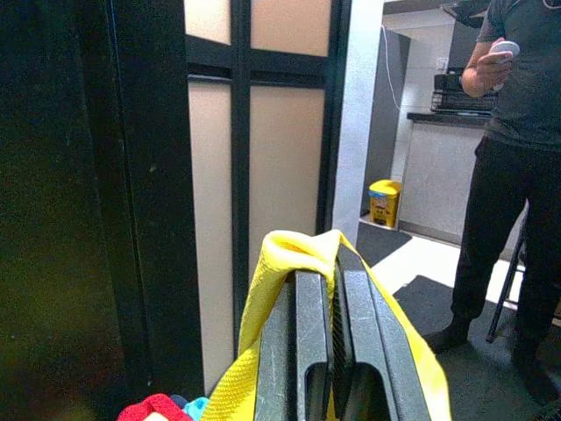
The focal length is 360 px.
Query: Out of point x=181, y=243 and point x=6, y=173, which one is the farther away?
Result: Point x=181, y=243
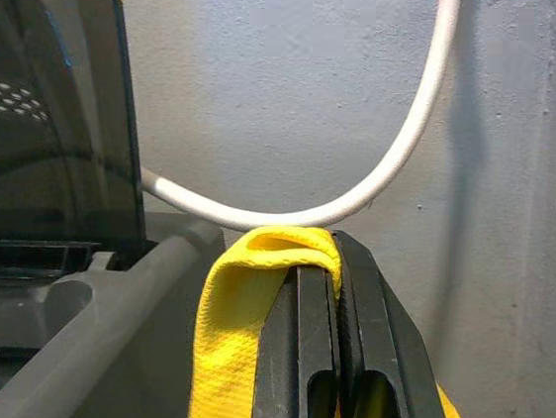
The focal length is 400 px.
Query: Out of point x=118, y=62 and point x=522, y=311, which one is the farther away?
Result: Point x=522, y=311
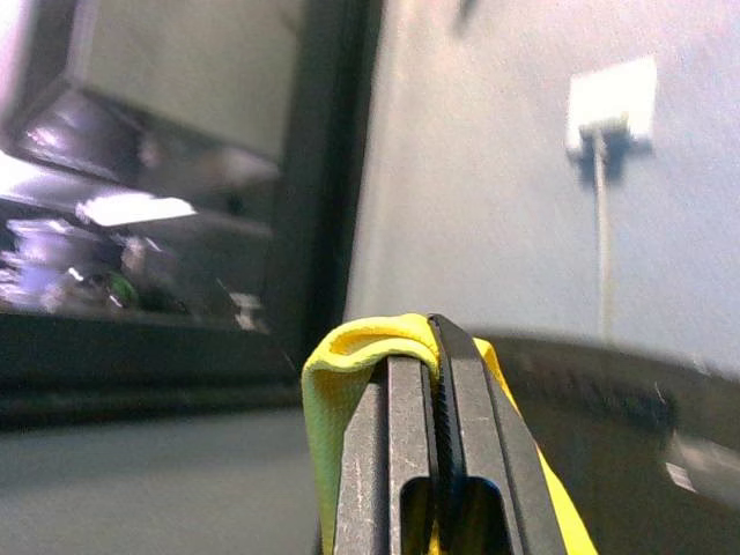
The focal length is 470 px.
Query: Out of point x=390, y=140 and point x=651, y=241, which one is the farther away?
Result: Point x=390, y=140
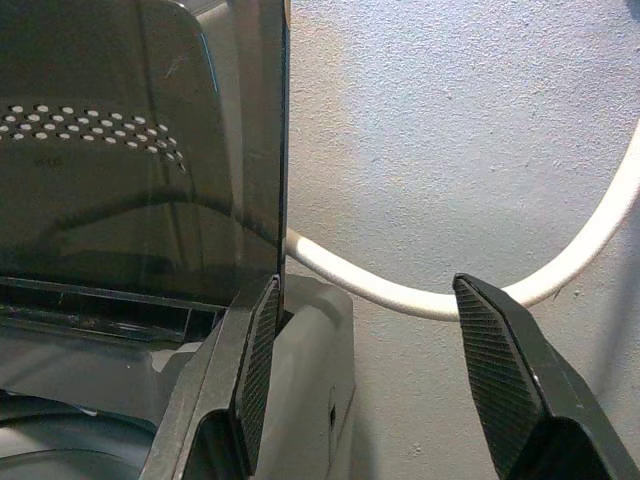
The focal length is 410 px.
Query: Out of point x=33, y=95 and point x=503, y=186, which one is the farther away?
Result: Point x=503, y=186
